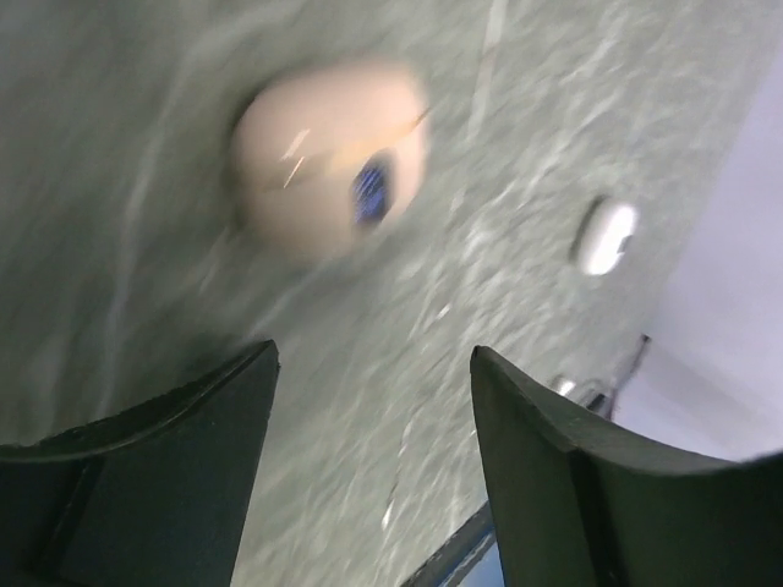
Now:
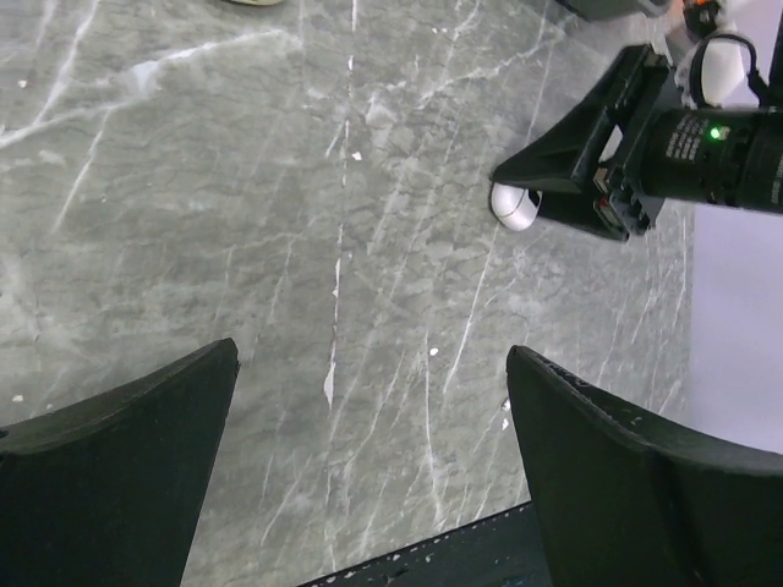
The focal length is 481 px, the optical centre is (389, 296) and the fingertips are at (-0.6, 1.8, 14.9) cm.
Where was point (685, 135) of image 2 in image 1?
out of view
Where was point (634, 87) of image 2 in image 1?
out of view
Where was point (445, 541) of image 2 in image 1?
[454, 539]
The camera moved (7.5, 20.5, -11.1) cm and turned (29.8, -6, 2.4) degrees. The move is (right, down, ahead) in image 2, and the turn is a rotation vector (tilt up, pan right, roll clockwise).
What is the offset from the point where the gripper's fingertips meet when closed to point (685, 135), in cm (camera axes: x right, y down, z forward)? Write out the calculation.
In image 1: out of view, so can't triangulate
Depth ≈ 28.1 cm
Right of the camera ≈ 17.5 cm
Down from the camera ≈ -9.6 cm
From the fingertips = (right, down, depth) − fingertips = (17.5, -9.6, 28.1) − (-0.6, 1.8, 14.9) = (18.1, -11.4, 13.2) cm
Between the fingers? no
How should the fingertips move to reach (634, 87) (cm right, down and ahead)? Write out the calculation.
In image 1: out of view, so can't triangulate
Depth ≈ 30.1 cm
Right of the camera ≈ 15.5 cm
Down from the camera ≈ -13.3 cm
From the fingertips = (right, down, depth) − fingertips = (15.5, -13.3, 30.1) − (-0.6, 1.8, 14.9) = (16.1, -15.1, 15.2) cm
Between the fingers? no
